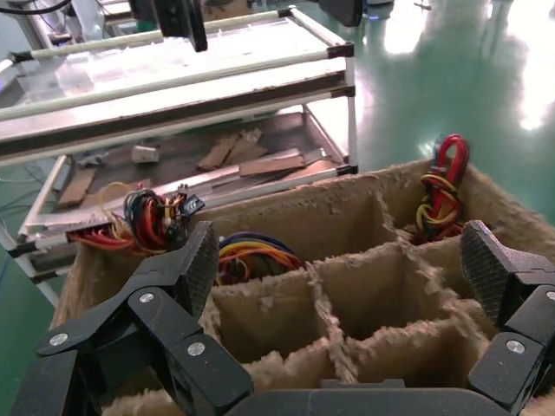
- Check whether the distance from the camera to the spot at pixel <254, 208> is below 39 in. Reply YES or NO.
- YES.
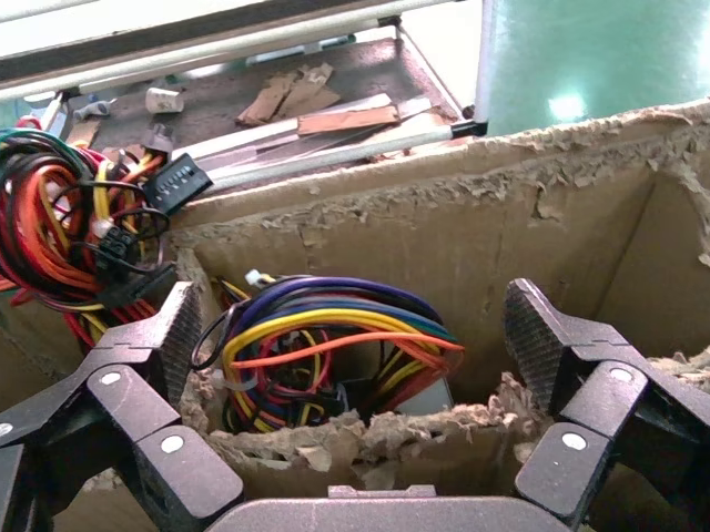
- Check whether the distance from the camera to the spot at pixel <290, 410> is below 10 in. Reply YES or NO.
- YES.
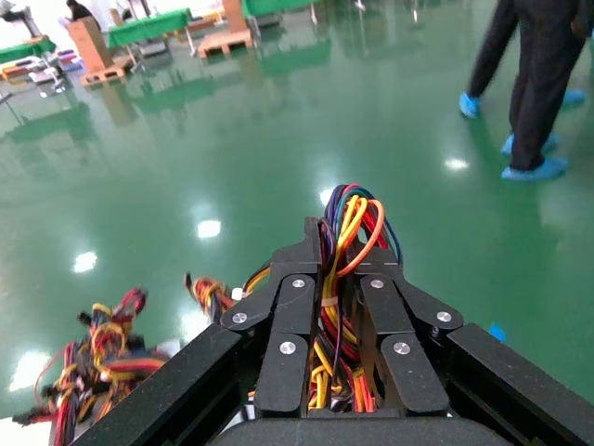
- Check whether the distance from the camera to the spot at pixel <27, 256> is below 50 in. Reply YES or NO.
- NO.
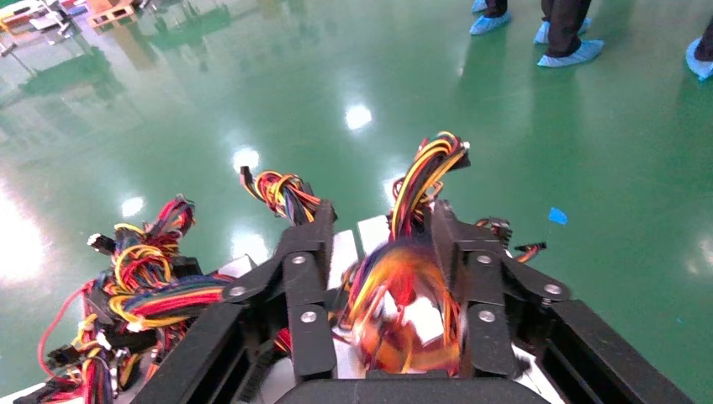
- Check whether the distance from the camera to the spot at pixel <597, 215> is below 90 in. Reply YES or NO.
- YES.
